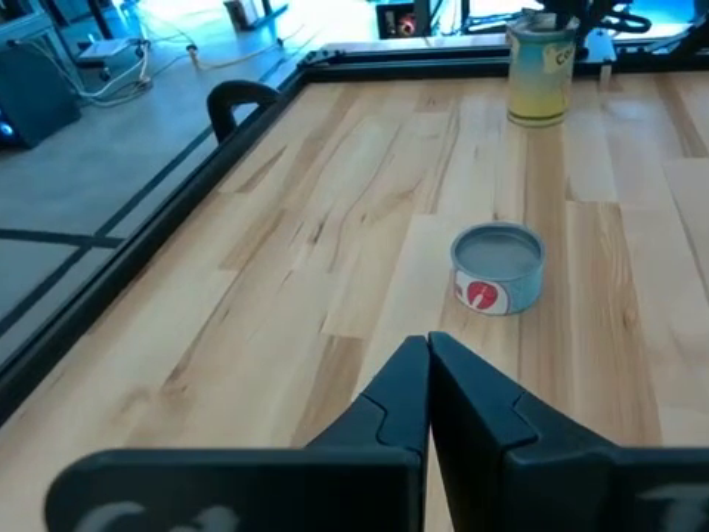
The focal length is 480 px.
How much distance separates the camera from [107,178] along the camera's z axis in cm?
249.0

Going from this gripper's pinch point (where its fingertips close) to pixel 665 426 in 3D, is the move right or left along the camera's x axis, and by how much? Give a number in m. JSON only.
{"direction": "right", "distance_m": 0.154}

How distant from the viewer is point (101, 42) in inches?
146.81

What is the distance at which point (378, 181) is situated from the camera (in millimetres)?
488

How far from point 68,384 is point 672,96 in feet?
2.156

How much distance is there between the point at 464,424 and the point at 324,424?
0.756 ft

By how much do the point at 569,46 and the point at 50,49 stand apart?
3659mm

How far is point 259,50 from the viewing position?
3612 millimetres

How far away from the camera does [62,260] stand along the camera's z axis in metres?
1.978

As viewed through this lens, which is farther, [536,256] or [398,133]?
[398,133]

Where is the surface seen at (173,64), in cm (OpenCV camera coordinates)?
(-139.7, -156.1, 378.2)

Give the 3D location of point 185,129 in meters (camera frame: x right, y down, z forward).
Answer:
(-0.969, -0.785, 2.807)

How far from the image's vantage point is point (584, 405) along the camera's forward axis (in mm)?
268

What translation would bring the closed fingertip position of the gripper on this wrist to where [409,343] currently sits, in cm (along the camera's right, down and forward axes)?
(-0.4, -0.4, -1.0)

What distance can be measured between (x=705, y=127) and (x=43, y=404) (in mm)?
633

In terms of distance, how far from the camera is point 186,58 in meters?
3.814

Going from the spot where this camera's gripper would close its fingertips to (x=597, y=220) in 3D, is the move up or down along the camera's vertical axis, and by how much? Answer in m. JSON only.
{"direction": "up", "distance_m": 0.058}

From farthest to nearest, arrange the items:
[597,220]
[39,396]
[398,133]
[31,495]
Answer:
[398,133] > [597,220] > [39,396] > [31,495]

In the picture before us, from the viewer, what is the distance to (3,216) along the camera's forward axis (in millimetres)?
2353

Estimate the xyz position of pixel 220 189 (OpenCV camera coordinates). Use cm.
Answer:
(-14.3, -8.2, 52.3)

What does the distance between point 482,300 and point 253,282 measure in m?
0.186

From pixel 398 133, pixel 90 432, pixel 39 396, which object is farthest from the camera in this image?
pixel 398 133

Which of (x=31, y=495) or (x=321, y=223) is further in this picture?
(x=321, y=223)

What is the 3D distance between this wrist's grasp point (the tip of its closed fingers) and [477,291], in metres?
0.227

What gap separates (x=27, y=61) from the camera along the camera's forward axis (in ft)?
9.403

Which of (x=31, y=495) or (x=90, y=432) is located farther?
(x=90, y=432)

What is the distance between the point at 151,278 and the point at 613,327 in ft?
1.208
